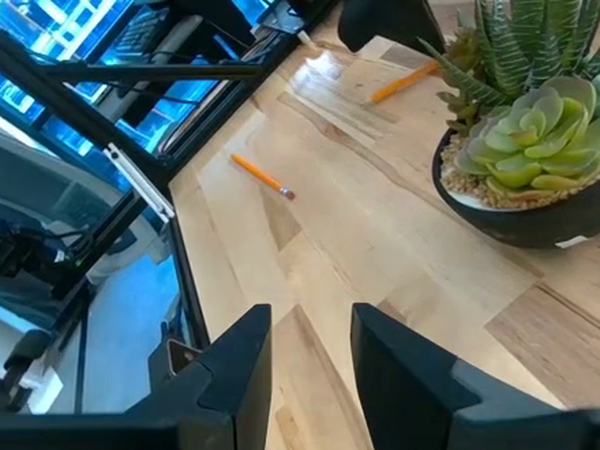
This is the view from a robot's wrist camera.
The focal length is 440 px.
Prompt: How far to go forward till I'm level with the pencil @ 267,179? Measure in cm.
Response: 39.7

Prompt: How much lateral travel brings the tool tip in line with the pencil @ 267,179? Measure in cm.
Response: left: 1.8

Prompt: The plant @ 536,147, left or right of the fingertips, and how much? Measure in cm.
Response: right: 10.5

Prompt: If we only count the gripper's forward direction, how far is the plant @ 536,147 from the fingertips? Measure in cm.
Response: 10.2

